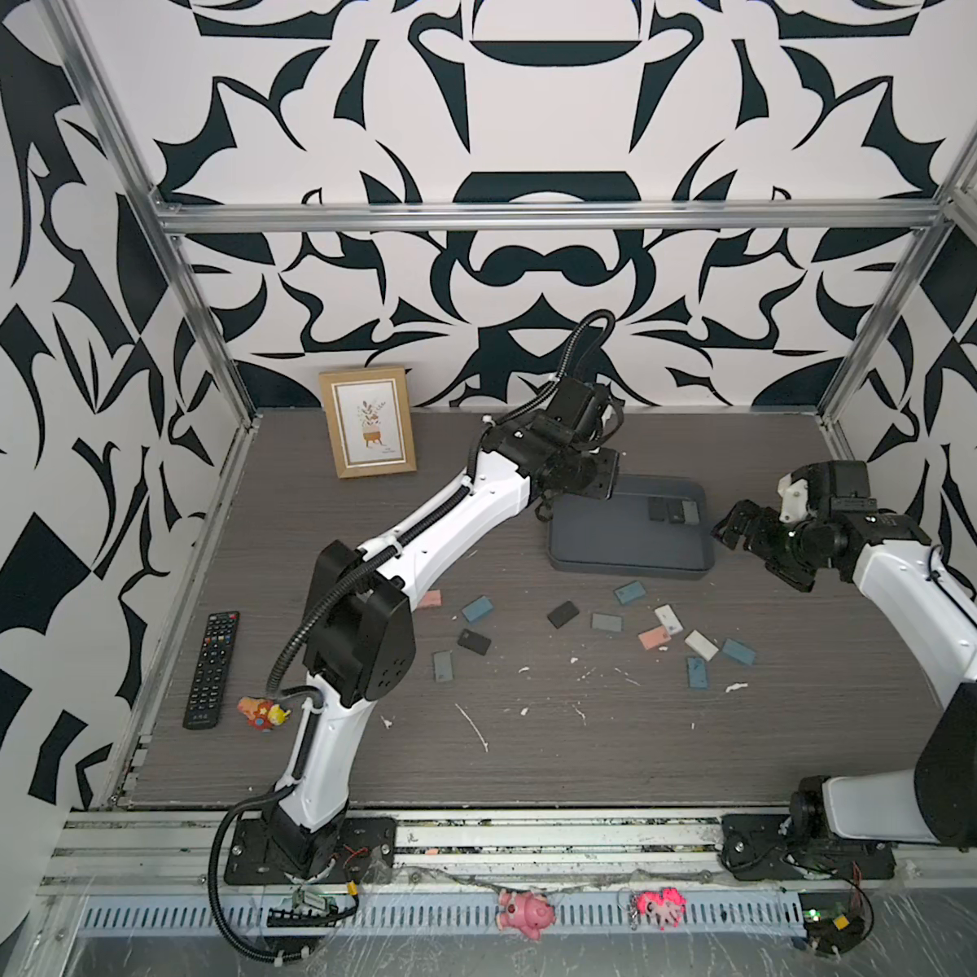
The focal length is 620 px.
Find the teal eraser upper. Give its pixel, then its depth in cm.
(627, 592), 97.6 cm
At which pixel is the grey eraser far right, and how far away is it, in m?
(731, 648), 0.918 m
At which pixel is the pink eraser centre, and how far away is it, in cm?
(657, 637), 92.2 cm
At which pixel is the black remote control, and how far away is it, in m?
(221, 630), 0.921 m
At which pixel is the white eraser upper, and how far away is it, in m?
(668, 618), 0.949 m
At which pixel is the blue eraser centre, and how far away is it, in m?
(698, 672), 0.894 m
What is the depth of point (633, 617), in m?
0.950
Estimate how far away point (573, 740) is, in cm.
84.3
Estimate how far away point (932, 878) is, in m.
0.735
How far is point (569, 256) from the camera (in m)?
1.008
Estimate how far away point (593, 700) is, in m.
0.876
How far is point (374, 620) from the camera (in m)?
0.503
